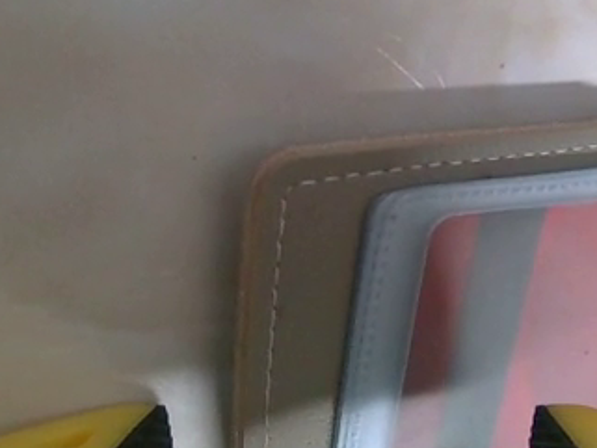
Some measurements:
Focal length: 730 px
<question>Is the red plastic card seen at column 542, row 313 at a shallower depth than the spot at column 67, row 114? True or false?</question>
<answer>false</answer>
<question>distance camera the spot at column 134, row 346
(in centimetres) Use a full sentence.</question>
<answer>In this image, the depth of the spot at column 134, row 346 is roughly 8.9 cm.</answer>
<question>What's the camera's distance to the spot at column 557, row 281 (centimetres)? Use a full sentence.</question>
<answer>Along the camera's viewing axis, the spot at column 557, row 281 is 10.5 cm out.</answer>
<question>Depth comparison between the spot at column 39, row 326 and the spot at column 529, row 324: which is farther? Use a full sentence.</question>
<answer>Of the spot at column 39, row 326 and the spot at column 529, row 324, the one with the larger depth is the spot at column 529, row 324.</answer>
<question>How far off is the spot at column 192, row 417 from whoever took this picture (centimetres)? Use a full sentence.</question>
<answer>The camera is separated from the spot at column 192, row 417 by 9.7 cm.</answer>
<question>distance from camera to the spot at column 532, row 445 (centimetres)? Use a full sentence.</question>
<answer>The spot at column 532, row 445 sits 9.3 cm from the camera.</answer>
